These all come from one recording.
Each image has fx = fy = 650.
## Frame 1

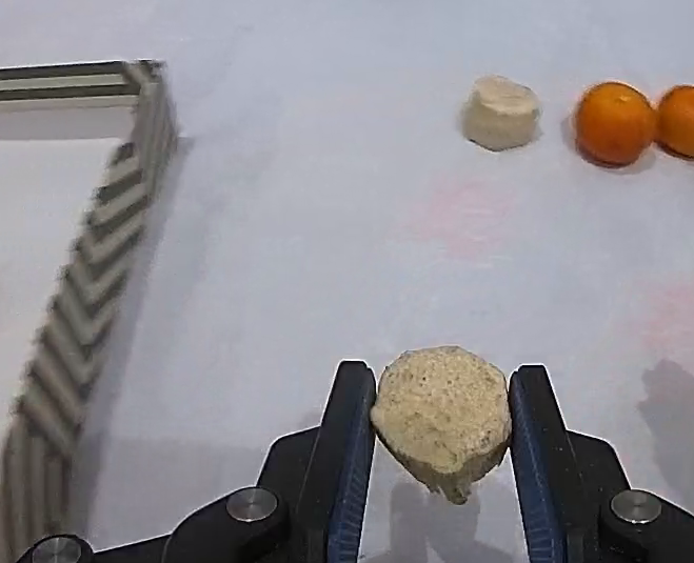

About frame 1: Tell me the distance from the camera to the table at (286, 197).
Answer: Depth: 23.3 cm.
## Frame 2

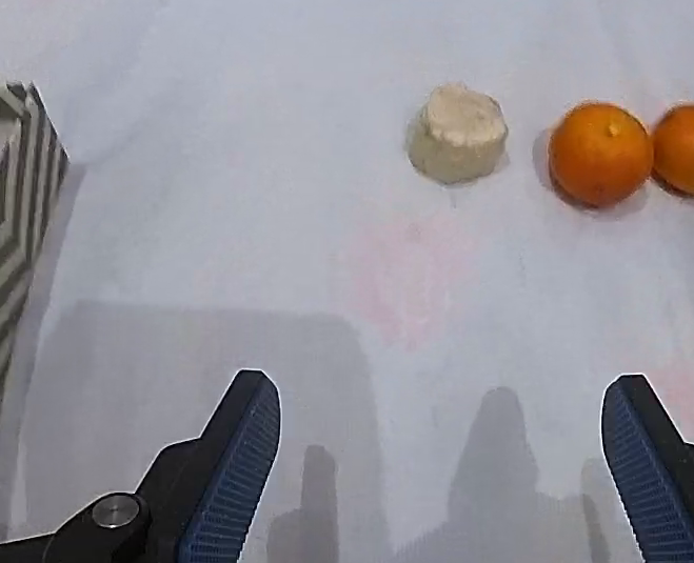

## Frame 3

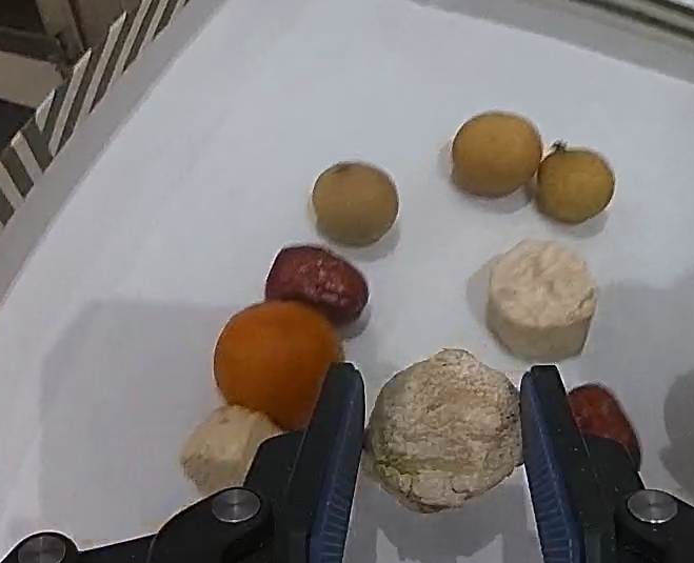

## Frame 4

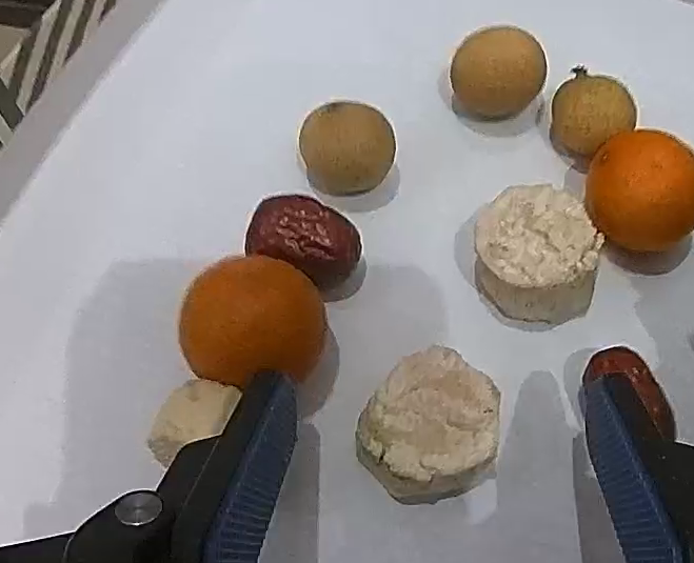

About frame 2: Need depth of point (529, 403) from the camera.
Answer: Point (529, 403) sits about 16.9 cm away.
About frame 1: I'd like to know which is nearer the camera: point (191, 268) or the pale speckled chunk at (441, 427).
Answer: The pale speckled chunk at (441, 427) is closest.
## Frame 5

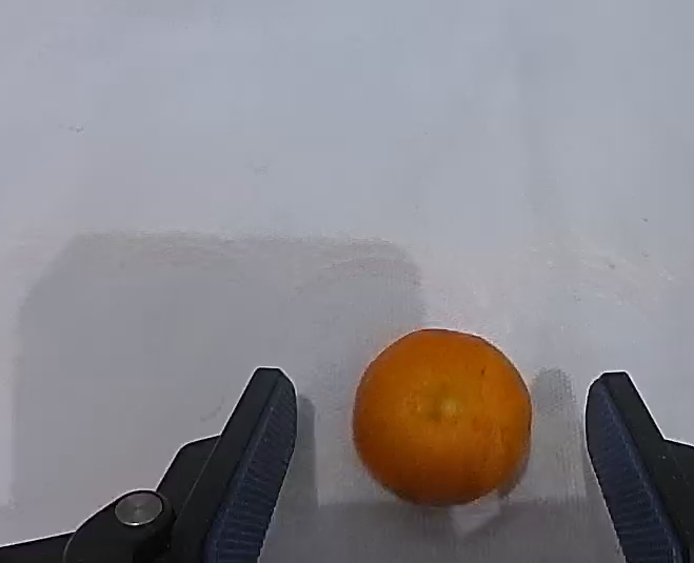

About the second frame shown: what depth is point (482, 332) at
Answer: Looks like 17.9 cm.
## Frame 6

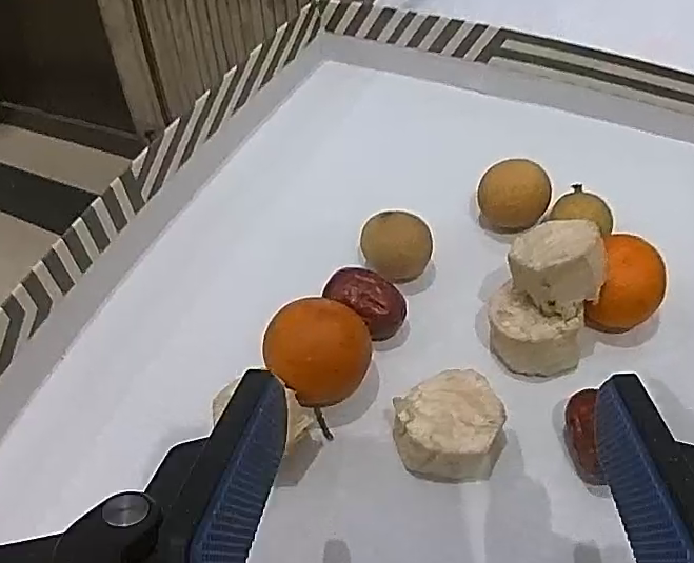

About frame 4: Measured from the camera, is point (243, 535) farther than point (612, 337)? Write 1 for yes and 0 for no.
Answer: 0
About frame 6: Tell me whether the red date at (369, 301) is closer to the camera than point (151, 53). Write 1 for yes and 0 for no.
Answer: 1
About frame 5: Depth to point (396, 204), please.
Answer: Close to 15.7 cm.
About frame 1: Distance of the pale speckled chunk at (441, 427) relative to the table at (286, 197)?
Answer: Looks like 14.1 cm.
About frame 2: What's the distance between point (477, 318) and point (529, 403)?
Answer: About 2.9 cm, straight-line.
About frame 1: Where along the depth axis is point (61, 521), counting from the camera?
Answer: Its depth is about 15.6 cm.
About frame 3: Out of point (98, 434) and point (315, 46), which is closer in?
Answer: Point (98, 434).
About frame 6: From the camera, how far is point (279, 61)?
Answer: I'd estimate 29.4 cm.
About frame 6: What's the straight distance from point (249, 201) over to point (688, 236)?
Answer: About 17.8 cm apart.
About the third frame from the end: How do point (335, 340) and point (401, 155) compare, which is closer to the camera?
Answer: Point (335, 340) sits closer.
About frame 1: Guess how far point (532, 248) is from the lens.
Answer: Approximately 21.6 cm.
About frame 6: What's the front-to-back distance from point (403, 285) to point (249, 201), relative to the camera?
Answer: Around 3.5 cm deeper.
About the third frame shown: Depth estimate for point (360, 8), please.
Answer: Roughly 25.3 cm from the viewpoint.
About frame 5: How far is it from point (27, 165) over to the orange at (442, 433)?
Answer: It's about 13.0 cm.
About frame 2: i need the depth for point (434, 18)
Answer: Maybe 24.3 cm.
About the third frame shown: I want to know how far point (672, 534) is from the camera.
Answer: 7.0 cm, roughly.
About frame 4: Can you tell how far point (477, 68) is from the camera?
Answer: 16.6 cm, roughly.
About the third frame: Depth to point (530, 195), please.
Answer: Approximately 20.5 cm.
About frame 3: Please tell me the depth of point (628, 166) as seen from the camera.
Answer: 21.2 cm, roughly.
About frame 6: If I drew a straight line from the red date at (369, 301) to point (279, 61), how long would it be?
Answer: The distance is about 14.7 cm.
